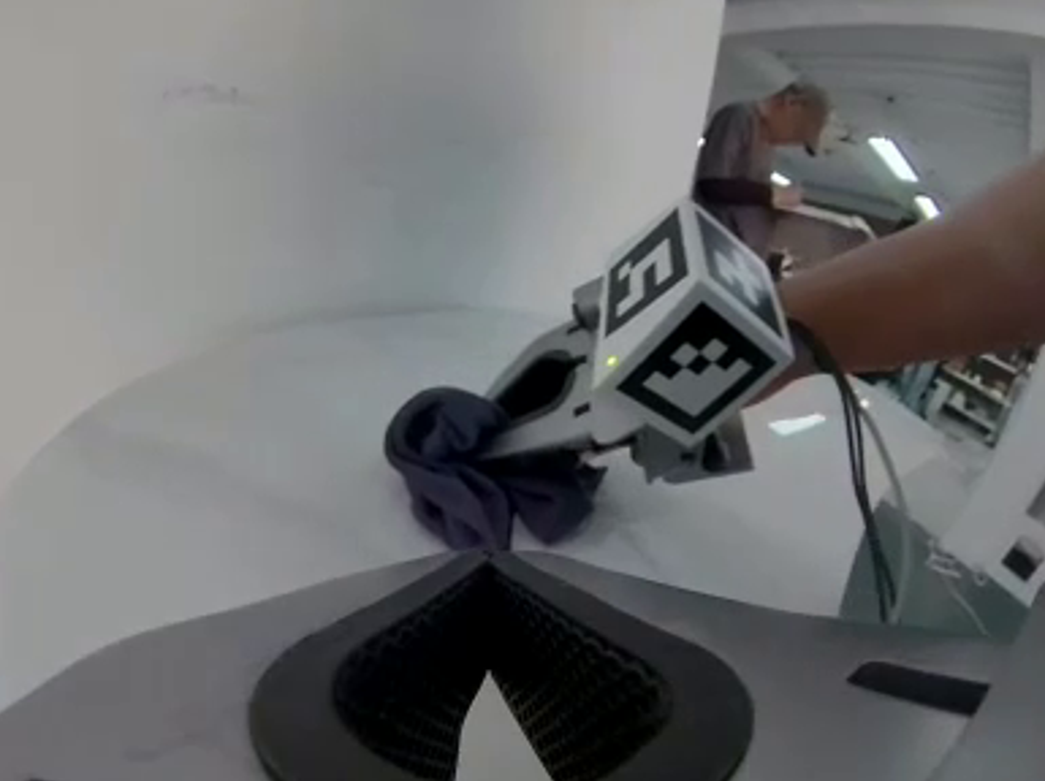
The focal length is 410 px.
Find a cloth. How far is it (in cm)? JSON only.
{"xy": [470, 503], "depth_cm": 23.1}
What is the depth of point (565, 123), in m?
0.569
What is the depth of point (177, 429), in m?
0.271
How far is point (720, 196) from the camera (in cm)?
121.1
